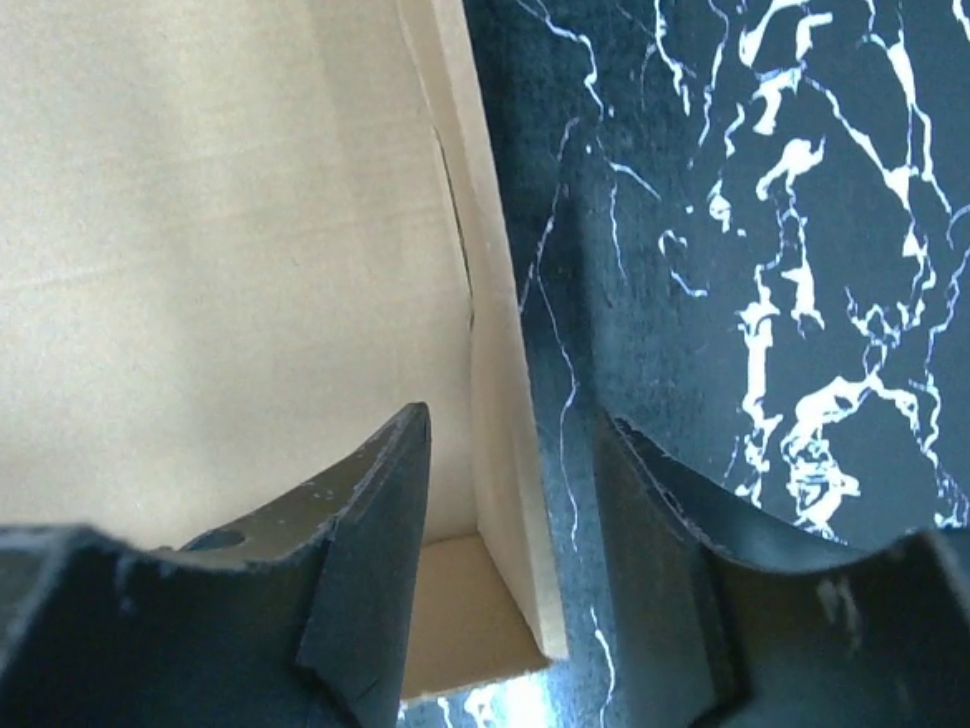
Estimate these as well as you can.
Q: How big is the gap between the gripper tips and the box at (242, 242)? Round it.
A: I'd put it at 9 cm.
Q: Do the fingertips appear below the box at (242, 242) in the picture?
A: Yes.
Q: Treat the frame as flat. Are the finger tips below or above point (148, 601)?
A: The finger tips appear above point (148, 601) in the frame.
